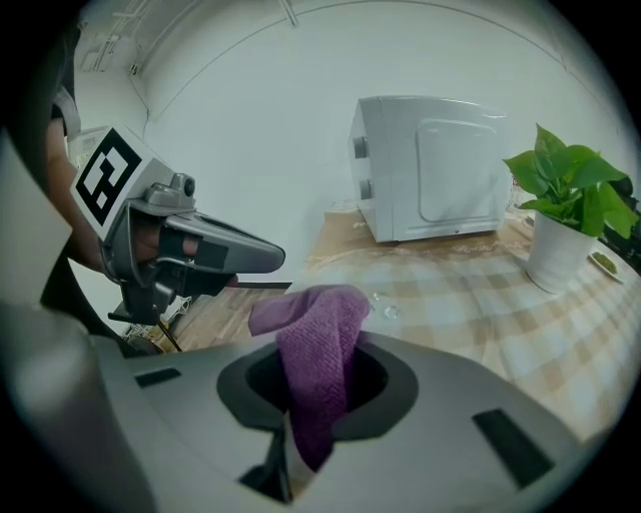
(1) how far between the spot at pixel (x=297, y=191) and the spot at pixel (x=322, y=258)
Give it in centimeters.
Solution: 81.0 cm
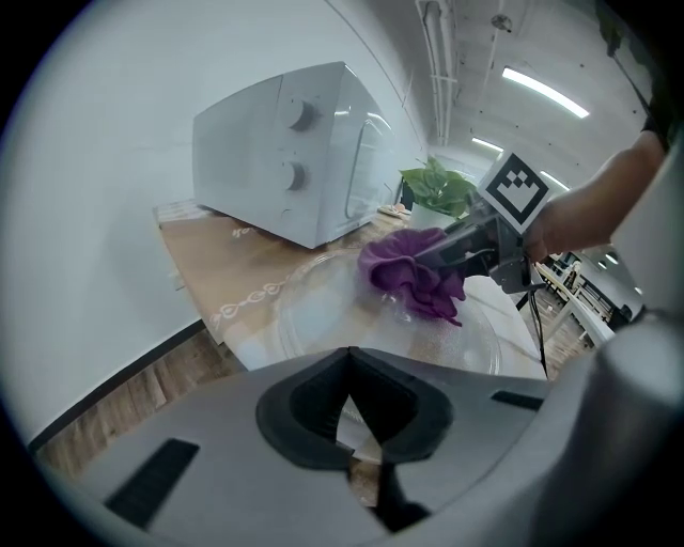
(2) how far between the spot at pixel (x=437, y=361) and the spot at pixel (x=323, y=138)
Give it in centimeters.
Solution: 25.9 cm
